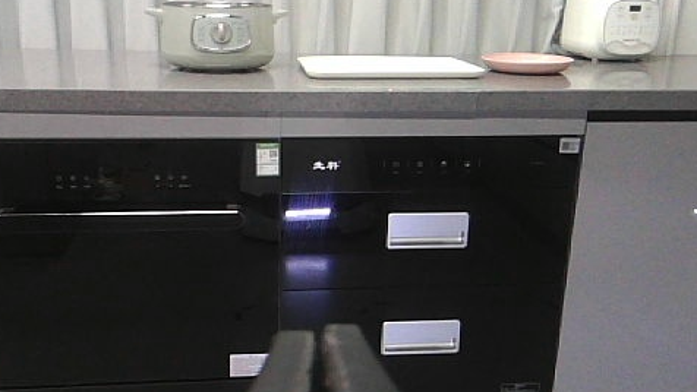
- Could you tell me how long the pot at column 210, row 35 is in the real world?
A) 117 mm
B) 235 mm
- B)
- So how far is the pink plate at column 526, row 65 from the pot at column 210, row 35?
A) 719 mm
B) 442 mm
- A)
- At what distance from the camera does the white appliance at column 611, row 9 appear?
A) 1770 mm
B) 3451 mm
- A)
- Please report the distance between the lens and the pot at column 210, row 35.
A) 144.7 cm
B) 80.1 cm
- A)
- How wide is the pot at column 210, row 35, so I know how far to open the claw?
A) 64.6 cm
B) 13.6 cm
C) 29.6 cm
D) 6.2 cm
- B)
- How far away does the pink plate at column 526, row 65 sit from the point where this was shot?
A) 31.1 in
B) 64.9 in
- B)
